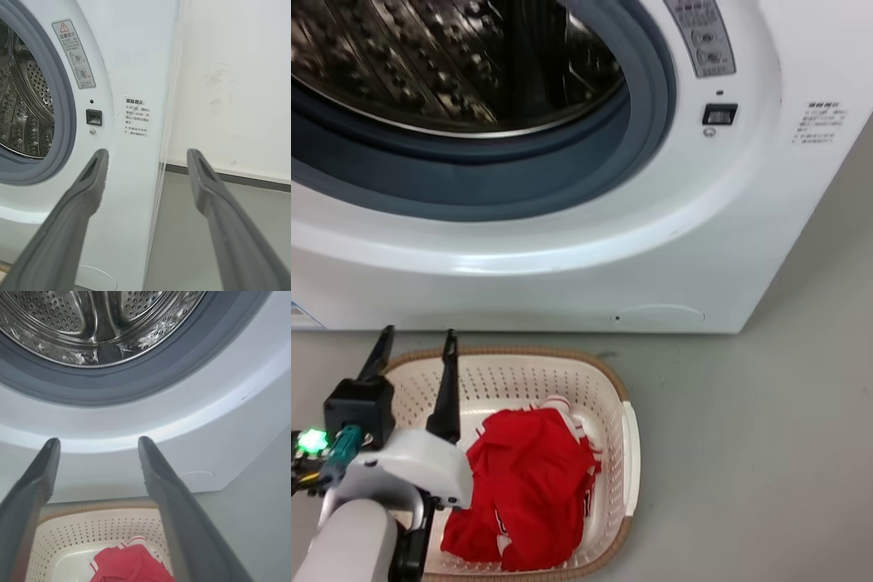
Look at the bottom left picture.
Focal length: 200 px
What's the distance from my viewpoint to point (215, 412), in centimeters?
30.5 centimeters

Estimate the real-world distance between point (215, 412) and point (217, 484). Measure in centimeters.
25.1 centimeters

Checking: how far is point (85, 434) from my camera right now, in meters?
0.307 meters

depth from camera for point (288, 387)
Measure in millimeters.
287 millimeters

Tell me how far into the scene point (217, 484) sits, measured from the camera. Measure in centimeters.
50.1 centimeters

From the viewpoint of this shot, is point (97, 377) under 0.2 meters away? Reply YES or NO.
NO

